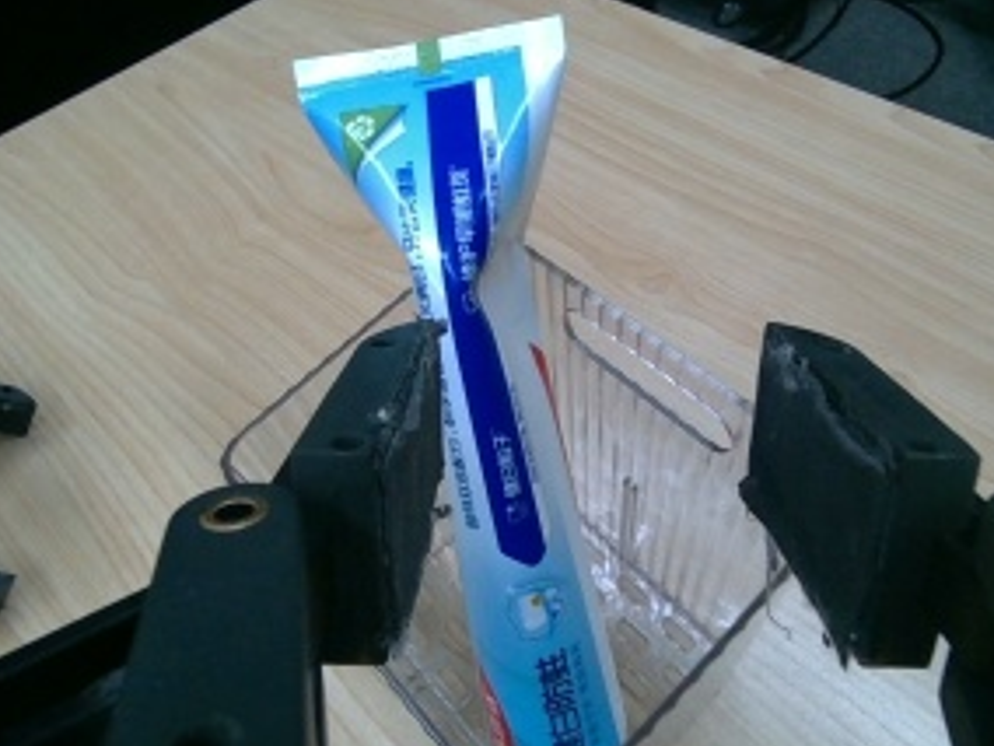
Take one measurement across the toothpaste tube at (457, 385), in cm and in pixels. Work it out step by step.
Physical size ≈ 15.1 cm
Opposite edges: (427, 43), (485, 696)
Apparent size = sqrt((485 - 427)^2 + (696 - 43)^2) = 656 px
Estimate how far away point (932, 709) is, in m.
0.22
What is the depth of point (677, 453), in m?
0.19
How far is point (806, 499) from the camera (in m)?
0.09
